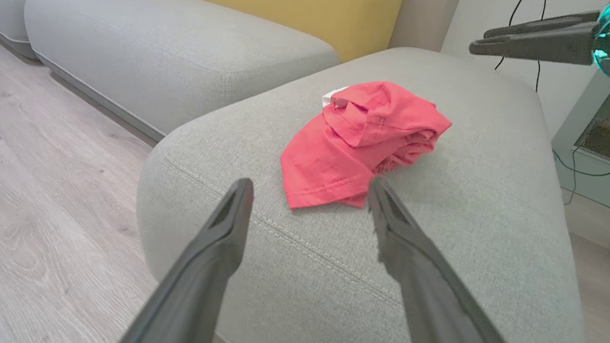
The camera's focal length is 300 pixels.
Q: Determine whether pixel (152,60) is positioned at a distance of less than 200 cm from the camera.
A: Yes.
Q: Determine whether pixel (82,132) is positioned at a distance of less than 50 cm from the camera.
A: No.
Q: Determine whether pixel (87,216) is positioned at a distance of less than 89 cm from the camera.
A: Yes.
